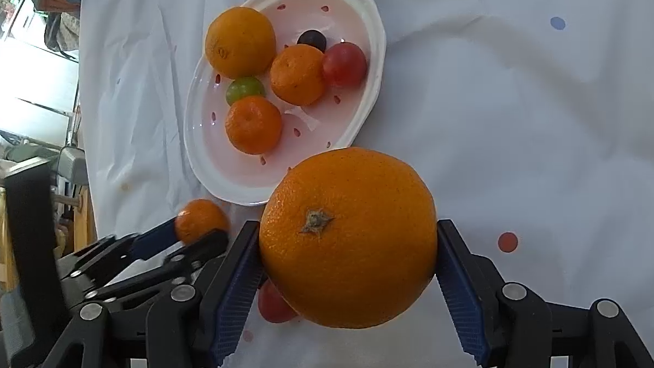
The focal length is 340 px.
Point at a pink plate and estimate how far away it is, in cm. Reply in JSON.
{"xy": [330, 5], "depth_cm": 26.1}
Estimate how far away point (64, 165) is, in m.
1.461
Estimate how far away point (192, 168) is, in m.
0.259
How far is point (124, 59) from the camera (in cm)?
39.8
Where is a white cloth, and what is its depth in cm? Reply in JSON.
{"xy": [628, 138], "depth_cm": 13.6}
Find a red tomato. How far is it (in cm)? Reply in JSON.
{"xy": [345, 67], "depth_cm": 21.7}
